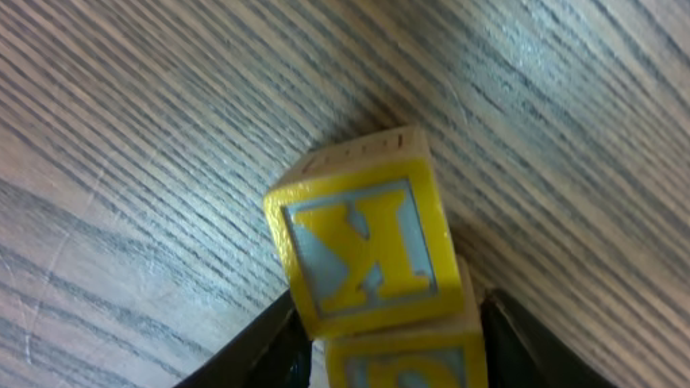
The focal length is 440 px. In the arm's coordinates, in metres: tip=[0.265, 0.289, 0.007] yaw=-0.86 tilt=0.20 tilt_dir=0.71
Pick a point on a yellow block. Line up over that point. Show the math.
Yellow block: at (351, 204)
Spot straight below the gripper: (393, 310)
Error right in the image ~ -0.008 m
Error up in the image ~ 0.029 m
Image right, in the arm's axes = (cos(yaw), sin(yaw)) = (cos(-0.86), sin(-0.86)) = (0.652, -0.758)
Image up, in the arm's axes = (-sin(yaw), cos(yaw)) = (0.758, 0.652)
Move = error right * image right + error up * image up = -0.008 * (0.652, -0.758) + 0.029 * (0.758, 0.652) = (0.017, 0.025) m
New position = tip + move = (0.265, 0.289) + (0.017, 0.025) = (0.282, 0.314) m
Length of the move = sqrt(0.017**2 + 0.025**2) = 0.030 m
Lined up before moving (within 0.02 m)? 0.030 >= 0.02, so no
